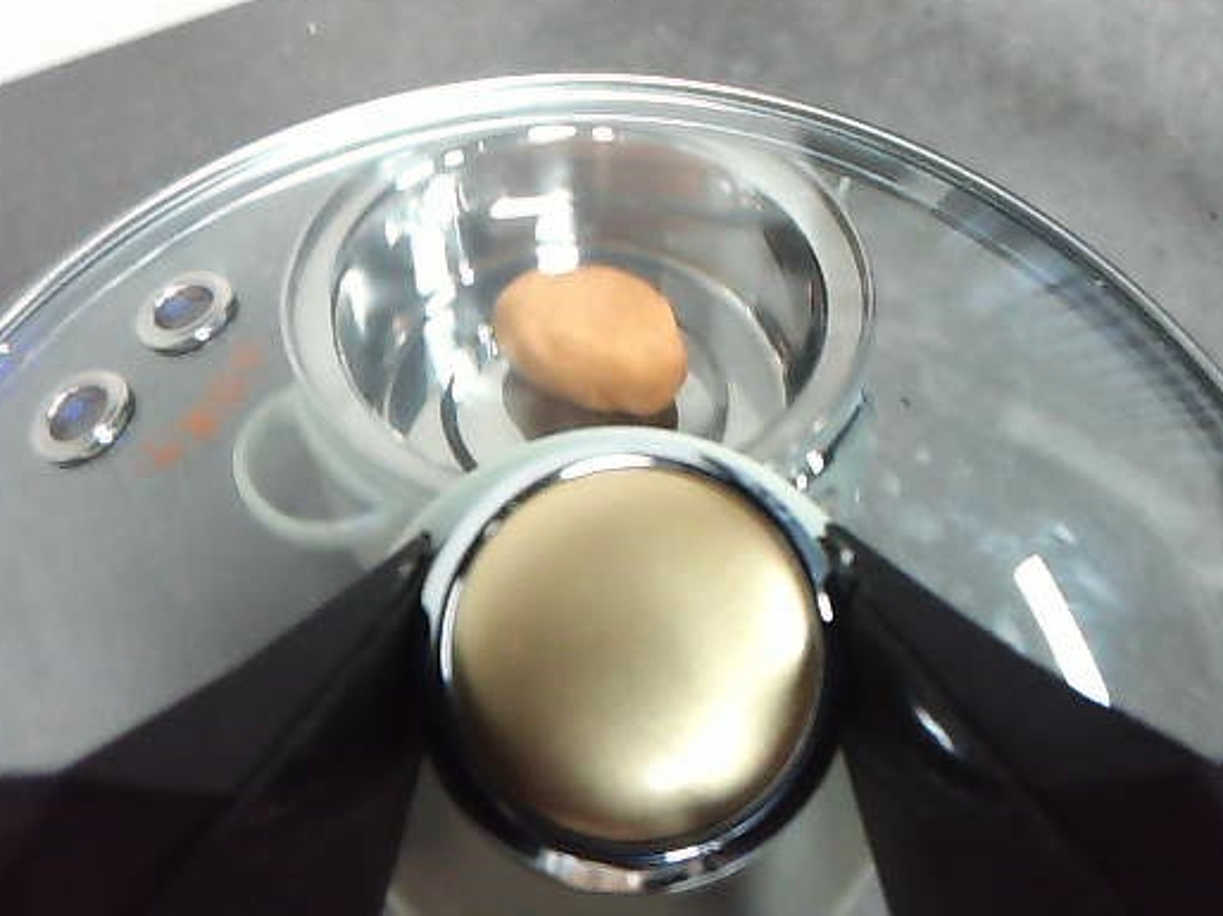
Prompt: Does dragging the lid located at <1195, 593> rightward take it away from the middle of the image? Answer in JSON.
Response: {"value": "yes"}

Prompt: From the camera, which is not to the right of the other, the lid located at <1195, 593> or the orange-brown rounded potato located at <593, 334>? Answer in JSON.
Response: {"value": "the orange-brown rounded potato"}

